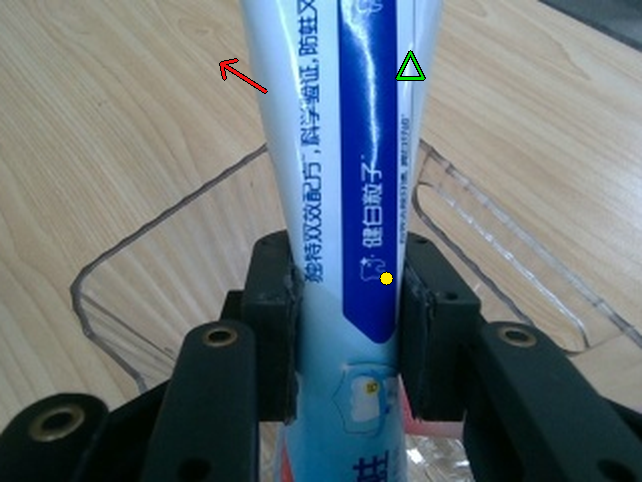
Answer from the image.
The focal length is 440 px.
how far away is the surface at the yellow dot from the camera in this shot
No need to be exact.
roughly 8 centimetres
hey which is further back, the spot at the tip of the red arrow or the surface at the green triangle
the spot at the tip of the red arrow
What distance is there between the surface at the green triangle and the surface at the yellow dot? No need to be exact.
roughly 4 centimetres
